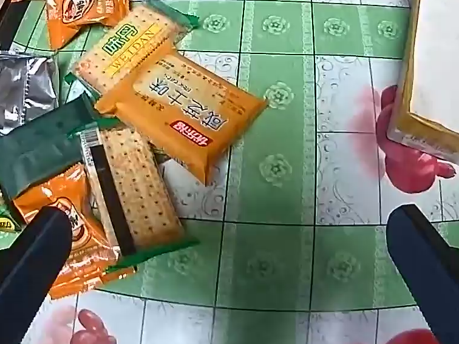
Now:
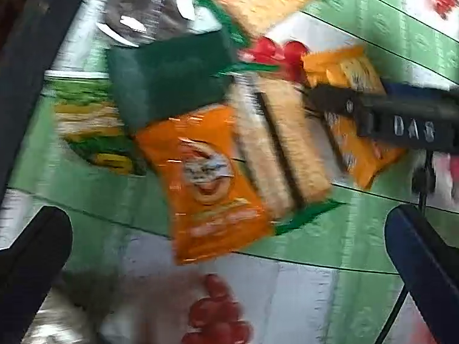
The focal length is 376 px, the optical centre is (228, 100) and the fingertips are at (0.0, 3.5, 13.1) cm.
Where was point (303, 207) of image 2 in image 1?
[137, 249]
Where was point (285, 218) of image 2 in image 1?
[118, 261]
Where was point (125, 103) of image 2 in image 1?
[2, 179]
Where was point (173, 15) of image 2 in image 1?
[39, 98]
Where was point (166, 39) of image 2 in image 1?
[30, 120]
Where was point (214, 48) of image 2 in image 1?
[68, 116]
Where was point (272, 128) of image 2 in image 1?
[108, 176]
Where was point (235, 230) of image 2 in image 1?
[88, 271]
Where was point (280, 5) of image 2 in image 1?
[131, 56]
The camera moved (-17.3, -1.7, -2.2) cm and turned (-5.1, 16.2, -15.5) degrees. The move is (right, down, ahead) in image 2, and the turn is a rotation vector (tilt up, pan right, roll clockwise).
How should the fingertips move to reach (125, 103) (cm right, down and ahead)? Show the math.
Same point in image 1: (2, 179)
Lens distortion: too large to triangulate
Estimated depth ≈ 20.2 cm
Right of the camera ≈ -5.7 cm
Down from the camera ≈ 0.2 cm
Offset = (right, down, depth) − fingertips = (-5.7, 0.2, 20.2) − (0.0, 3.5, 13.1) = (-5.7, -3.3, 7.1) cm
If I closed now, would that point be between the fingertips? no
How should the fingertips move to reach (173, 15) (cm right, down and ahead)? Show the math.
Same point in image 1: (39, 98)
Lens distortion: too large to triangulate
Estimated depth ≈ 23.7 cm
Right of the camera = (x − centre x) × depth ÷ focal length = (173 − 228) × 23.7 ÷ 376 = -3.5 cm
Down from the camera = (y − centre y) × depth ÷ focal length = (15 − 100) × 23.7 ÷ 376 = -5.4 cm
Offset = (right, down, depth) − fingertips = (-3.5, -5.4, 23.7) − (0.0, 3.5, 13.1) = (-3.5, -8.9, 10.6) cm
If I closed now, would that point be between the fingertips? no
